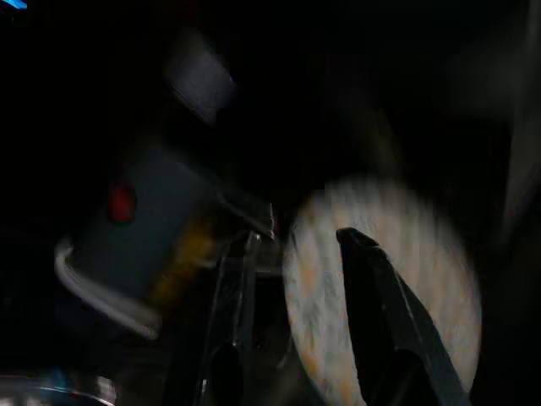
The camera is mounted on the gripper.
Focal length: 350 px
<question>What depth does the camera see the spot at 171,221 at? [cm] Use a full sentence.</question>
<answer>The depth of the spot at 171,221 is 42.9 centimetres.</answer>
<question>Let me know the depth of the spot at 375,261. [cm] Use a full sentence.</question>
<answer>The spot at 375,261 appears at a camera distance of 8.6 centimetres.</answer>
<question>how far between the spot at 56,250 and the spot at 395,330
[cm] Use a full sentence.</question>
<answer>The spot at 56,250 and the spot at 395,330 are 48.9 centimetres apart.</answer>
